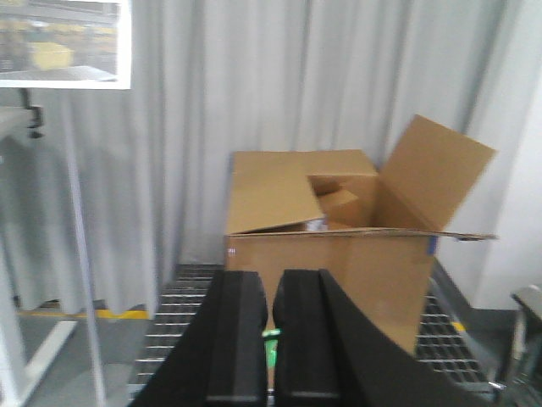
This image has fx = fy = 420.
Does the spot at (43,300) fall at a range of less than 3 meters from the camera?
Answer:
yes
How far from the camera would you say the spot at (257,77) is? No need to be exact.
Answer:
Depth: 1.4 meters.
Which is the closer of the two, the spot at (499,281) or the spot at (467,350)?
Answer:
That would be the spot at (467,350).
